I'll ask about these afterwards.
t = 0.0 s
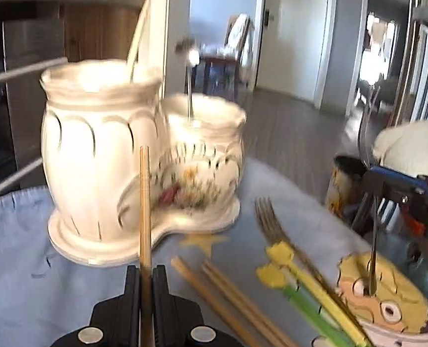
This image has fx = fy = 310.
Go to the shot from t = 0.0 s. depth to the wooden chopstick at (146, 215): 0.14 m
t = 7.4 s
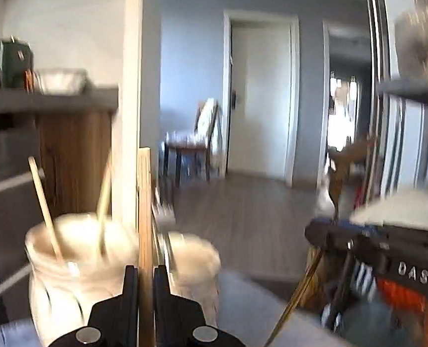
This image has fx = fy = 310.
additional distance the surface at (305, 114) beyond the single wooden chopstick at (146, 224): 3.49 m
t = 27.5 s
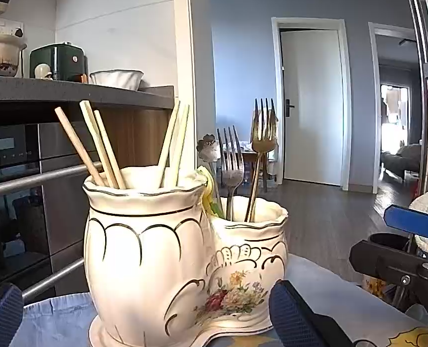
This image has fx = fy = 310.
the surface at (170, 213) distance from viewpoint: 0.18 m
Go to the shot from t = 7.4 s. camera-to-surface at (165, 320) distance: 0.08 m
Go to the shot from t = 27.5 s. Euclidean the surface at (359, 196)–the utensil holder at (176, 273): 3.55 m
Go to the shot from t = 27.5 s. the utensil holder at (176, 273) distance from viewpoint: 0.18 m
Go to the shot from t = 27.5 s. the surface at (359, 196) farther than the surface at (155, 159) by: 2.21 m
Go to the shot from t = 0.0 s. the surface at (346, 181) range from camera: 1.10 m
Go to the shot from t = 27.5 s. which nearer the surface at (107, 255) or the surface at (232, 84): the surface at (107, 255)
